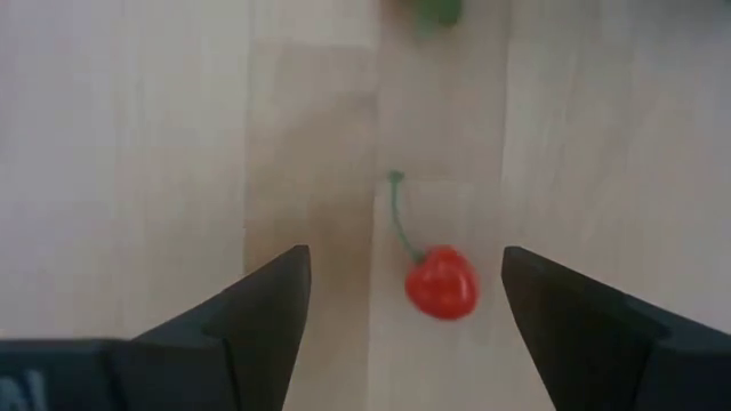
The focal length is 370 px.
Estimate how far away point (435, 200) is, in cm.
14.2
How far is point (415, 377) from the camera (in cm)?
14.6
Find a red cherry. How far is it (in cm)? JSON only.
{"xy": [442, 287], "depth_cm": 12.6}
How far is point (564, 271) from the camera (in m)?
0.085
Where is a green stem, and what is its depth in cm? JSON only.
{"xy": [396, 176], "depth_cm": 14.1}
